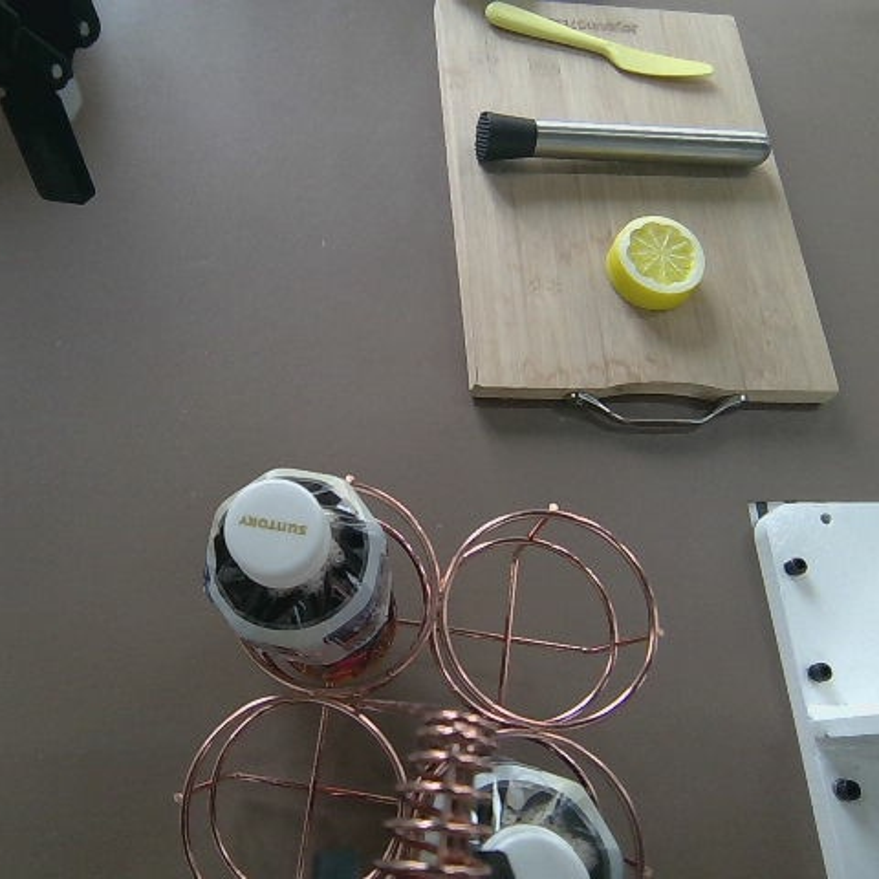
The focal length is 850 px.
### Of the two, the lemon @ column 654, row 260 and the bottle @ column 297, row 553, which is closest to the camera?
The bottle

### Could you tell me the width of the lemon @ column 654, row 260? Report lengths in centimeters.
5.9 cm

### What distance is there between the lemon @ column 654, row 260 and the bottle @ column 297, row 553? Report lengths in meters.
0.364 m

